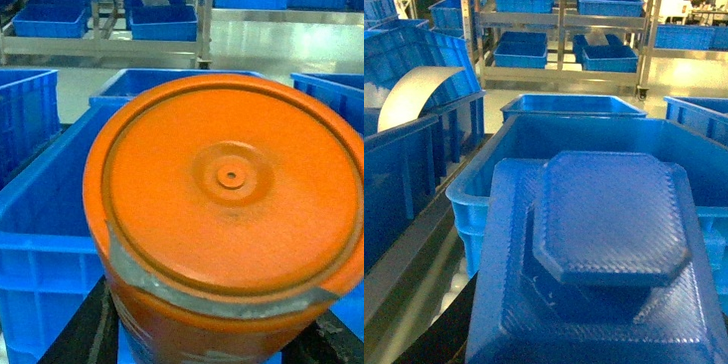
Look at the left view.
The orange cap at (230, 186) appears at a camera distance of 63 mm.
From the viewpoint of this photo, point (50, 319) is 216 mm away.
From the lens, point (81, 281) is about 205 mm away.
In the real scene, point (30, 178) and the orange cap at (230, 186) are separated by 246 mm, point to point.
In the real scene, point (229, 292) and point (81, 281) are separated by 163 mm, point to point.
